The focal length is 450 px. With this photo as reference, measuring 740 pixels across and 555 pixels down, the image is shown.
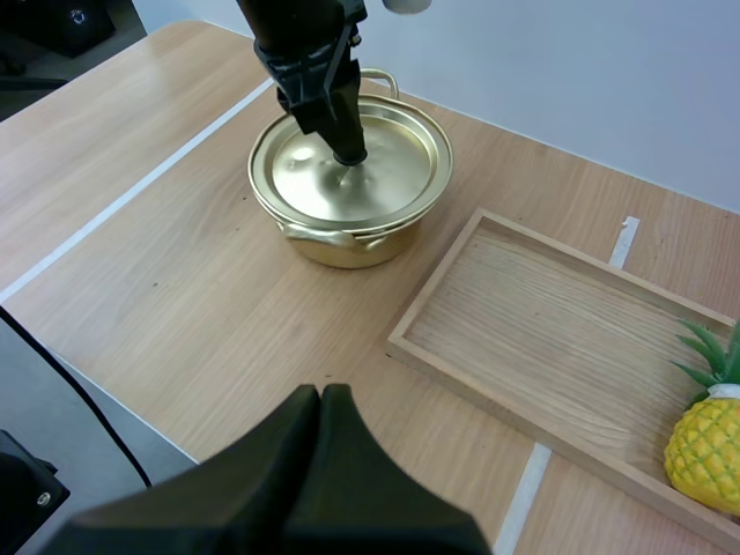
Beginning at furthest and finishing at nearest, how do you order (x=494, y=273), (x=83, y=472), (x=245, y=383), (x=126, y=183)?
(x=83, y=472) > (x=126, y=183) > (x=494, y=273) > (x=245, y=383)

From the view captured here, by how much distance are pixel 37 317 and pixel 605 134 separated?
1.827 ft

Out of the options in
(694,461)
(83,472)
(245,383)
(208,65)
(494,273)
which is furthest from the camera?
(83,472)

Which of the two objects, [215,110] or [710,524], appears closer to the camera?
[710,524]

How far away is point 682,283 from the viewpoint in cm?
39.1

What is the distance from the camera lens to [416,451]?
1.032 ft

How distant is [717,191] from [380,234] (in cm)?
34.7

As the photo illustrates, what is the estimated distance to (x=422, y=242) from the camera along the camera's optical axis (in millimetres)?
419

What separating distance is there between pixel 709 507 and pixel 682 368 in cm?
8.6

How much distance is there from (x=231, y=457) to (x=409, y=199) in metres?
0.30

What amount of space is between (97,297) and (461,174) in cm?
36.5

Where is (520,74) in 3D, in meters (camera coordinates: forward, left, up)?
(0.455, -0.151, 0.212)

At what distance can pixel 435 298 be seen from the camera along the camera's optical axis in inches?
14.73

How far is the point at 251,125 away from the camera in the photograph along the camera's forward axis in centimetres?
51.6

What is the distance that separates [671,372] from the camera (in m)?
0.34

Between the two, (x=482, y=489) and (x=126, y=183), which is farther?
(x=126, y=183)

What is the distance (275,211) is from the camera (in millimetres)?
343

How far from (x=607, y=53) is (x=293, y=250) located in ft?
1.09

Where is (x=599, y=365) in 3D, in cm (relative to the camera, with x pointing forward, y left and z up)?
(34.0, -17.3, -6.4)

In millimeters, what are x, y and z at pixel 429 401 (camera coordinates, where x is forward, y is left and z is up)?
(334, -42, -89)

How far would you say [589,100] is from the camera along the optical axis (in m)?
0.44

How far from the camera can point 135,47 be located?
2.006 feet

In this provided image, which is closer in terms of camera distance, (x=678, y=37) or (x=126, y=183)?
(x=678, y=37)
